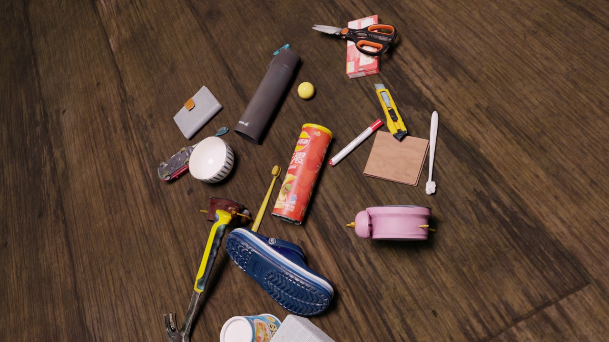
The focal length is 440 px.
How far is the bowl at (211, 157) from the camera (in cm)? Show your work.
Edges: (211, 136), (211, 183)
True span across the line of sight: about 11.6 cm
Span in pixels = 183 - 136 = 47 px
Distance from the camera = focal length * true span / span in pixels = 440 * 11.6 / 47 = 108.6 cm
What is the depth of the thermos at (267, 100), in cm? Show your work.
Edges: (292, 50), (245, 138)
True span across the line of sight: about 25.2 cm
Span in pixels = sqrt((292 - 245)^2 + (138 - 50)^2) = 100 px
Distance from the camera = focal length * true span / span in pixels = 440 * 25.2 / 100 = 110.9 cm
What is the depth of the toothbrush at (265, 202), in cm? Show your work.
Edges: (278, 166), (252, 231)
True span across the line of sight: about 16.1 cm
Span in pixels = sqrt((278 - 252)^2 + (231 - 166)^2) = 70 px
Distance from the camera = focal length * true span / span in pixels = 440 * 16.1 / 70 = 101.2 cm
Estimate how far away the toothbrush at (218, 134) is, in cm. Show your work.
Edges: (180, 152), (228, 127)
True span across the line of sight: about 14.5 cm
Span in pixels = sqrt((228 - 180)^2 + (152 - 127)^2) = 54 px
Distance from the camera = focal length * true span / span in pixels = 440 * 14.5 / 54 = 118.1 cm
